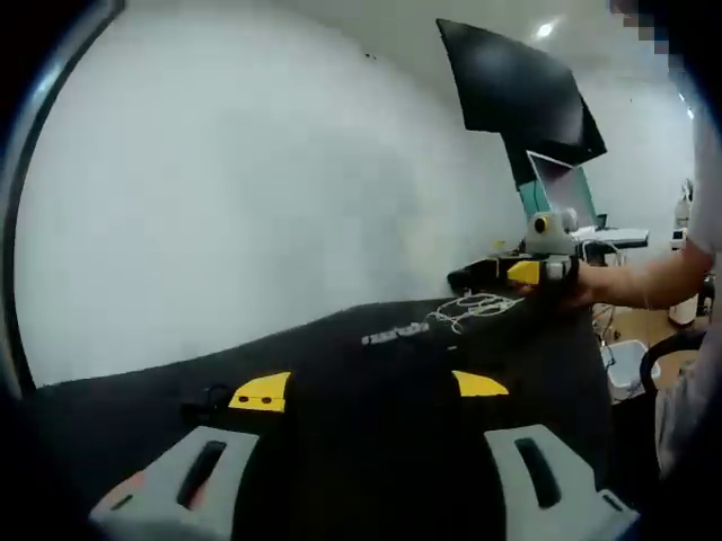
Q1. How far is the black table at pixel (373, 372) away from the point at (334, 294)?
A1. 0.51 m.

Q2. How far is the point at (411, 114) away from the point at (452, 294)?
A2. 1.23 m.

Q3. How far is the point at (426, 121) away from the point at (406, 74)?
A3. 0.51 m.

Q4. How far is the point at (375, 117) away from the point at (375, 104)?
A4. 0.12 m.

